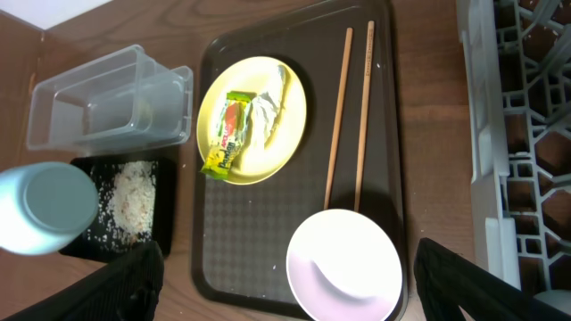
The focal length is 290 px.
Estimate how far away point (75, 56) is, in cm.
71.9
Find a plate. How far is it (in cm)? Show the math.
Position in the image: (343, 271)
Endpoints: (286, 265), (400, 265)
Size in pixels = 400 − 286 = 114 px
Real size ≈ 11.8 cm
Distance from the camera = focal length × real size ÷ size in pixels = 290 × 11.8 ÷ 114 = 30.0 cm
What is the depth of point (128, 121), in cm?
56.7
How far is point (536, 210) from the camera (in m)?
0.249
